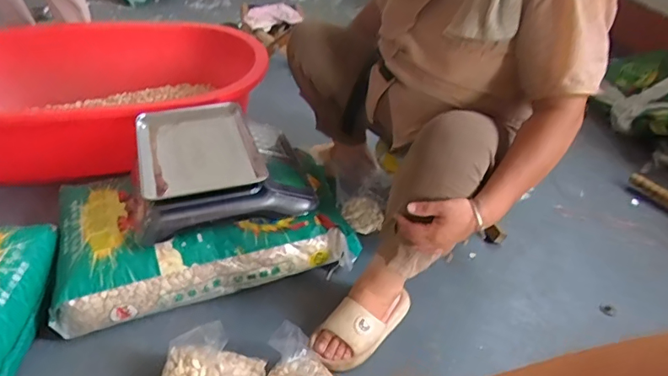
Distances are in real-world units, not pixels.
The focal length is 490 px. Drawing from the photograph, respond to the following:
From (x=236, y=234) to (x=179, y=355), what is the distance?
0.251 metres

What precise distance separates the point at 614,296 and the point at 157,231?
0.986 meters

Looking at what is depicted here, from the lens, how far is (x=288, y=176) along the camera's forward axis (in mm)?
1089

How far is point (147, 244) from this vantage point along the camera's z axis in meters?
0.943

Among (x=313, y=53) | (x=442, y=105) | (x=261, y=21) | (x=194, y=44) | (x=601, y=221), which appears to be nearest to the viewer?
(x=442, y=105)

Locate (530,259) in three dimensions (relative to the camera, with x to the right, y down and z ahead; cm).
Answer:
(46.0, 16.7, 116.0)

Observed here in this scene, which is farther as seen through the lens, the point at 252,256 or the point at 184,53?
the point at 184,53

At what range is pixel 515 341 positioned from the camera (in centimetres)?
96.8

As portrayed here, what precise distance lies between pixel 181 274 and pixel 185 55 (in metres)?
0.930

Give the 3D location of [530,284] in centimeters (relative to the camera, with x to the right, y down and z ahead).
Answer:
(43.6, 21.4, 109.5)

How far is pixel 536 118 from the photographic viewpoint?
2.677ft

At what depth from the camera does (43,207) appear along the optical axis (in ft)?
4.337

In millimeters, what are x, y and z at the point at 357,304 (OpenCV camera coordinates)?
(45, 226, 958)

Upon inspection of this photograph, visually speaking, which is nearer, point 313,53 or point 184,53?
point 313,53

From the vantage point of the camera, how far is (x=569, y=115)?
0.799 m

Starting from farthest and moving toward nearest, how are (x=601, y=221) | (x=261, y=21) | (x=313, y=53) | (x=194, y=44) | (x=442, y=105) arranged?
(x=261, y=21), (x=194, y=44), (x=601, y=221), (x=313, y=53), (x=442, y=105)

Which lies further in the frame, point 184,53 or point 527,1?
point 184,53

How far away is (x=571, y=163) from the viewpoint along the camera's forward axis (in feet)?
4.630

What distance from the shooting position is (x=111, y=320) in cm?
92.6

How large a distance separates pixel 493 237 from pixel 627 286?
0.306 meters

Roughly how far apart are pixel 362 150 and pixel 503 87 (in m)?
0.454

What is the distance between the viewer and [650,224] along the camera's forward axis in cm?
128.2

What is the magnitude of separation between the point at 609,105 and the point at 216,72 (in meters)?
1.300
